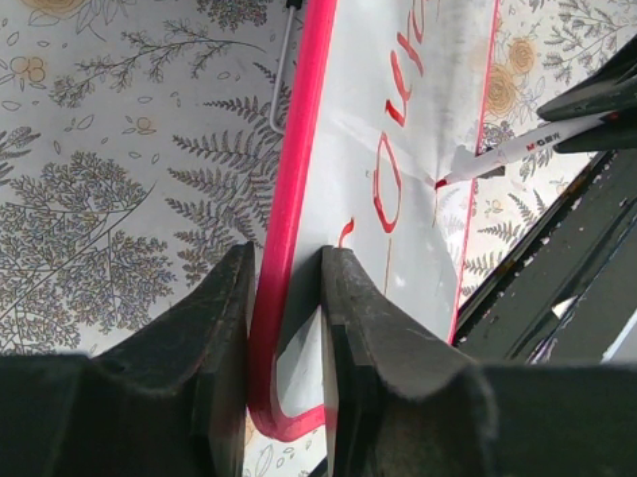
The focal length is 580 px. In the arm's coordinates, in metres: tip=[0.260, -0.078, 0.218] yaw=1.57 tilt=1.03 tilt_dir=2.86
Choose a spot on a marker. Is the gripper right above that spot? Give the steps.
Marker: at (548, 135)
Spot straight below the gripper: (294, 260)
Error right in the image ≈ 0.144 m
Error up in the image ≈ 0.051 m
Image right, in the arm's axes = (cos(yaw), sin(yaw)) = (cos(1.57), sin(1.57)) = (0.001, 1.000)
Image up, in the arm's axes = (-sin(yaw), cos(yaw)) = (-1.000, 0.001)
Move = error right × image right + error up × image up = 0.144 × (0.001, 1.000) + 0.051 × (-1.000, 0.001) = (-0.051, 0.144) m
Target = tip + move = (0.260, -0.078) + (-0.051, 0.144) = (0.209, 0.066) m
Length of the move = √((-0.051)² + 0.144²) = 0.153 m
Lined up (within 0.02 m)? 0.153 ≥ 0.02, so no
